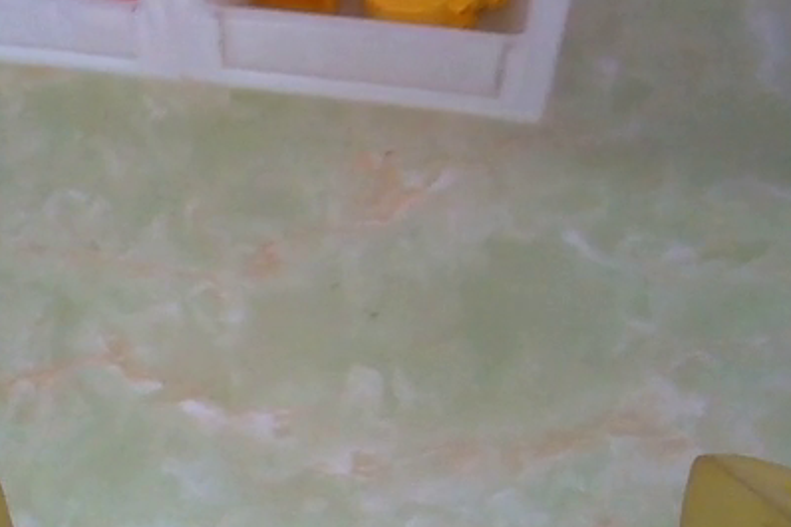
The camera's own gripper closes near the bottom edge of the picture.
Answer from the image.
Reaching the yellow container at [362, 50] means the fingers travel 0.9 cm to the right, 1.2 cm up and 17.4 cm forward.
